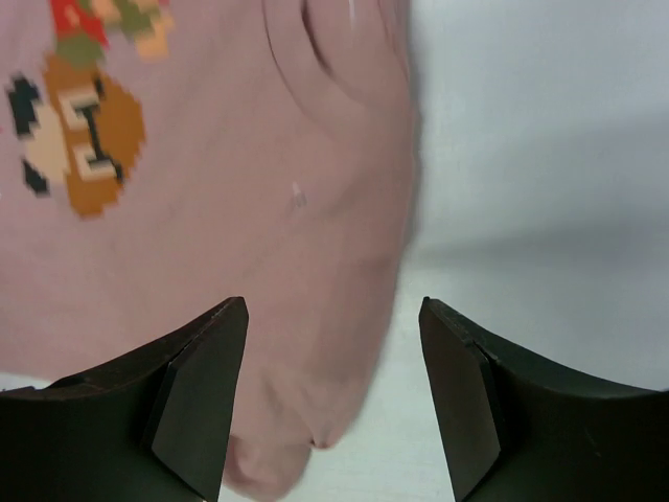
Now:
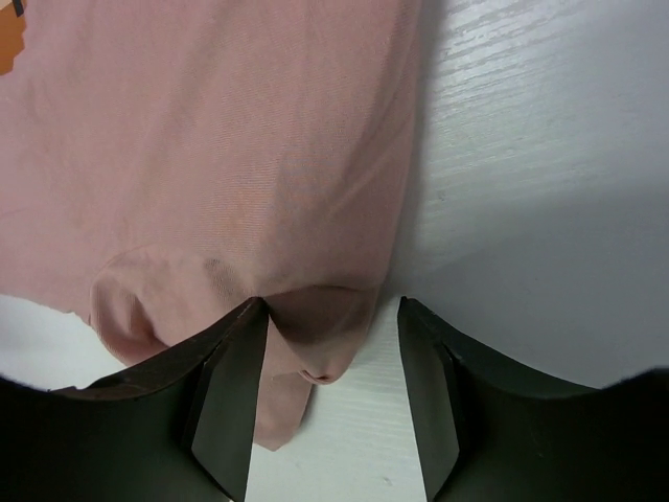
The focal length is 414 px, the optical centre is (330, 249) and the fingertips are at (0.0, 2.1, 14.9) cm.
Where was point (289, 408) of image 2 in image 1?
[291, 470]
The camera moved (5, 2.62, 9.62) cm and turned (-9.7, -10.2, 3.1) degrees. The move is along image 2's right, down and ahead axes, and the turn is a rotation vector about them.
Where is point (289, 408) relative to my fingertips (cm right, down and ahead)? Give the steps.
In image 1: (291, 470)
Lens distortion: small
With the camera's turn undone = (291, 470) rotated by (9.7, 10.2, -3.1) degrees = (375, 387)
Shift in x = 375 - 289 = 86 px
Pixels from centre = 375 - 330 = 45 px
Depth = (focal length · move right - pixels from centre · move ahead) / shift = (414 · 5 - 45 · 9.62) / 86 = (2070 - 432.9) / 86 = 1637.1 / 86 = 19.0 cm
Right of the camera = (x - centre x) · depth / focal length = (289 - 330) · 19.0 / 414 = -1.9 cm
Down from the camera = (y - centre y) · depth / focal length = (408 - 249) · 19.0 / 414 = 7.3 cm
From the fingertips = (right, down, depth) - fingertips = (-1.9, 7.3, 19.0) - (0.0, 2.1, 14.9) = (-1.9, 5.2, 4.1) cm
If I closed now, would that point be between the fingertips? no
